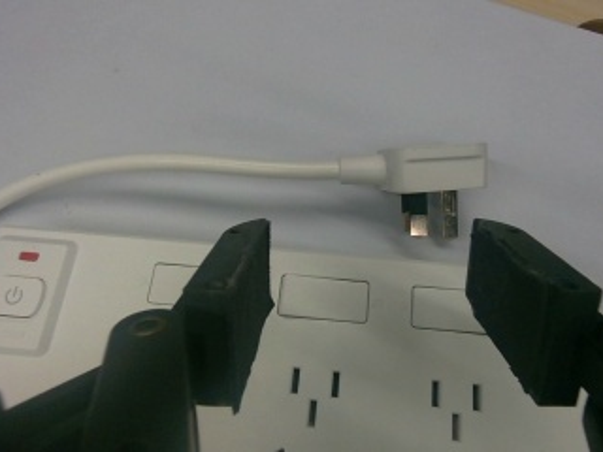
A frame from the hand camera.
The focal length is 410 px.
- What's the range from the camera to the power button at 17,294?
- I'd say 5.7 in.
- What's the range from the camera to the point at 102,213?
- I'd say 7.1 in.
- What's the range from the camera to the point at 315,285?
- I'd say 5.4 in.
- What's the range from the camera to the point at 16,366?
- I'd say 5.5 in.
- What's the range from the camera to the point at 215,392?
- I'd say 2.7 in.
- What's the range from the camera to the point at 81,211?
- I'd say 7.1 in.
